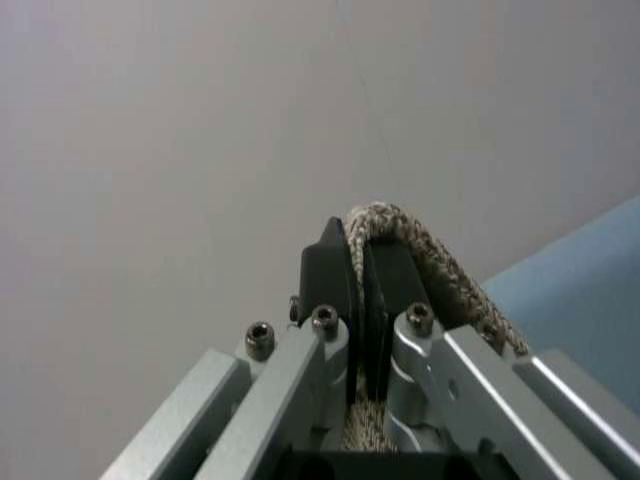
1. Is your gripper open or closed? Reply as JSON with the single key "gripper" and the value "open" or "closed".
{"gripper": "closed"}
2. How far is the knit hem at (409,241) located from pixel (305,58)? Tell me briefly.
0.601 meters
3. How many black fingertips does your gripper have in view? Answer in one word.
Two
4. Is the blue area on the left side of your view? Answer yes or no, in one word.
No
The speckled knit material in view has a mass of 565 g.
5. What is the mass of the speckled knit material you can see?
The speckled knit material has a mass of 565 g.
6. Pixel (333,136) is further than the knit hem at (409,241) by how much? Tell me briefly.
Around 0.533 meters, I think.
